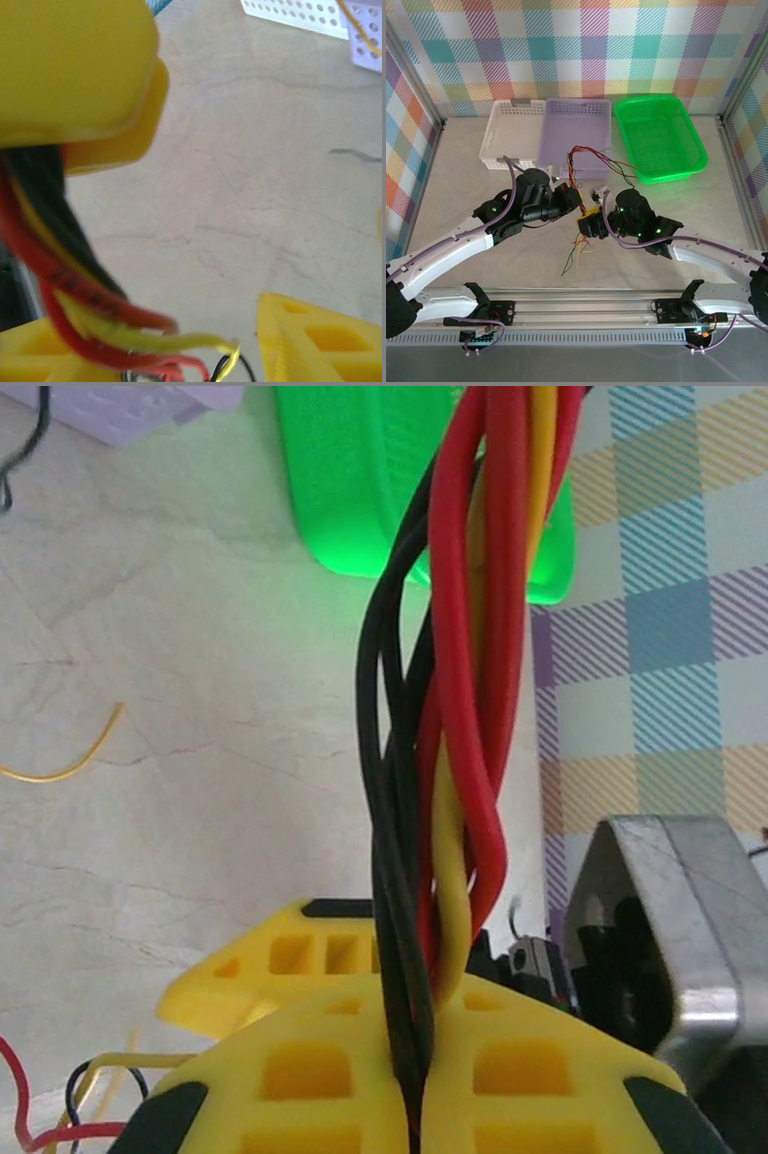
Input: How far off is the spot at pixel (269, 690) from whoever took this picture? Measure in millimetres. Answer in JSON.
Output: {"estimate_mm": 378}
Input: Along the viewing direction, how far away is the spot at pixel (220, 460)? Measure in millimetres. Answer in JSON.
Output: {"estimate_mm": 358}
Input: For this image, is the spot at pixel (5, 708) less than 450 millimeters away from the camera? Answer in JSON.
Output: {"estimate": true}
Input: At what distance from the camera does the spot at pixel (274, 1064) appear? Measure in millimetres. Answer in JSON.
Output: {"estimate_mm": 69}
